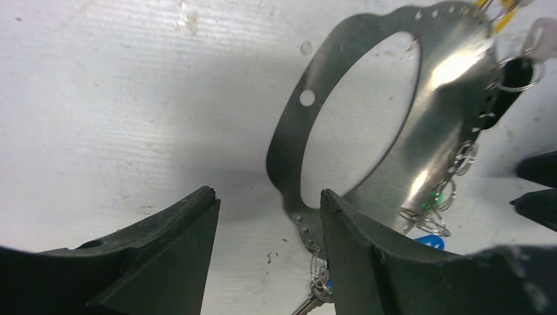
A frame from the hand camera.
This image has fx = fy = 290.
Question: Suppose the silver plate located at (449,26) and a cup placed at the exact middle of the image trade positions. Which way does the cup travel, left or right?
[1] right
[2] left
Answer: 1

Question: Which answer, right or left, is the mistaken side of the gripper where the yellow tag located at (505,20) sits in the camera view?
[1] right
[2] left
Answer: 2

